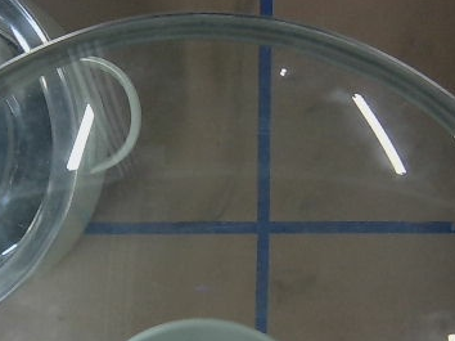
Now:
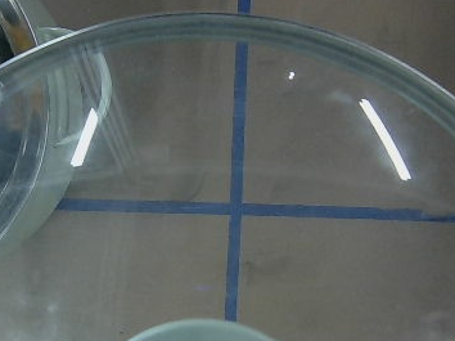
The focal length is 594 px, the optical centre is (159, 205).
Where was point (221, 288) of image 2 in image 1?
[252, 309]
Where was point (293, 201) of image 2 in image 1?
[323, 218]
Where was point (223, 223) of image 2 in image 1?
[251, 242]
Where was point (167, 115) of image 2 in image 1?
[193, 135]
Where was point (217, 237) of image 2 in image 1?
[247, 257]
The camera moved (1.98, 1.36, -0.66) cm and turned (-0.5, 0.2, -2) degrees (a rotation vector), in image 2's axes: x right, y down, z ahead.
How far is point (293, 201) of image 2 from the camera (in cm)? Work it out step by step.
Match in image 1: (323, 218)
Lens distortion: small
With the camera's turn undone = (323, 218) rotated by (0.5, -0.2, 2) degrees = (320, 218)
Disparity in x = 320 - 293 = 27 px
Pixels from centre = 320 - 159 = 161 px
Depth = (focal length · move right - pixels from centre · move ahead) / disparity = (594 · 1.98 - 161 · (-0.66)) / 27 = (1176.12 - (-106.26)) / 27 = 1282.38 / 27 = 47.5 cm
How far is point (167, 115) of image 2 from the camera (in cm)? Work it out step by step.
Match in image 1: (193, 135)
Lens distortion: small
With the camera's turn undone = (193, 135) rotated by (0.5, -0.2, 2) degrees = (193, 131)
Disparity in x = 193 - 167 = 26 px
Pixels from centre = 193 - 159 = 34 px
Depth = (focal length · move right - pixels from centre · move ahead) / disparity = (594 · 1.98 - 34 · (-0.66)) / 26 = (1176.12 - (-22.44)) / 26 = 1198.56 / 26 = 46.1 cm
